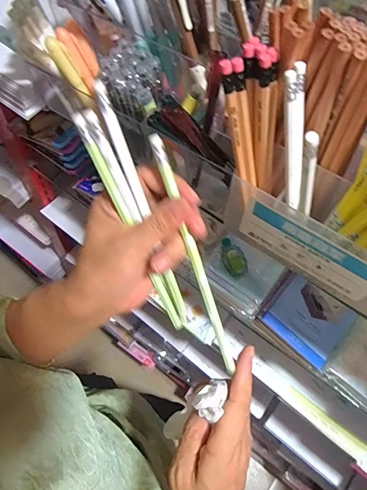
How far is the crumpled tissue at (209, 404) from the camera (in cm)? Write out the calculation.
Edge pixels: (212, 379), (212, 424)
Actual size parallel to the image plane ≈ 3.5 cm
Apparent size = 424 − 379 = 45 px
Focal length ≈ 360 px
Depth = focal length × actual size / apparent size = 360 × 3.5 / 45 = 28.0 cm
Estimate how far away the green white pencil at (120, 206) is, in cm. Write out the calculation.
Edge pixels: (81, 111), (181, 328)
Actual size parallel to the image plane ≈ 17.9 cm
Apparent size = √((181 − 81)² + (328 − 111)²) = 239 px
Depth = focal length × actual size / apparent size = 360 × 17.9 / 239 = 27.0 cm
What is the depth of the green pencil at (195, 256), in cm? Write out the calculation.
Edge pixels: (153, 133), (233, 374)
Actual size parallel to the image plane ≈ 18.4 cm
Apparent size = √((233 − 153)² + (374 − 133)²) = 254 px
Depth = focal length × actual size / apparent size = 360 × 18.4 / 254 = 26.1 cm
